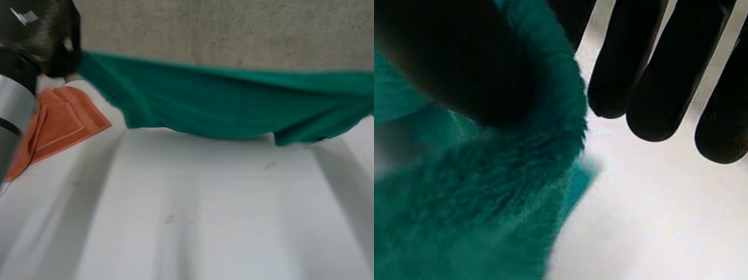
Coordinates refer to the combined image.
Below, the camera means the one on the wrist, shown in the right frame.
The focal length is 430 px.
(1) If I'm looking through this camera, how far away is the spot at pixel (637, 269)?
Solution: The estimated depth of the spot at pixel (637, 269) from the camera is 12.7 in.
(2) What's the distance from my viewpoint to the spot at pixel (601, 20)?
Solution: The spot at pixel (601, 20) sits 28.1 in from the camera.
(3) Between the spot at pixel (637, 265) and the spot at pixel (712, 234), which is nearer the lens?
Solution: Measured from the camera, the closer of the spot at pixel (712, 234) and the spot at pixel (637, 265) is the spot at pixel (637, 265).
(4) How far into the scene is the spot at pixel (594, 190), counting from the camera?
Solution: From where the picture was taken, the spot at pixel (594, 190) is about 14.7 in away.
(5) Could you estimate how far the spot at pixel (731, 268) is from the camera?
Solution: Judging by eye, the spot at pixel (731, 268) is 14.8 in from the camera.
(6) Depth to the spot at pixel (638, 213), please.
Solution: The z-distance from the camera to the spot at pixel (638, 213) is 14.8 in.
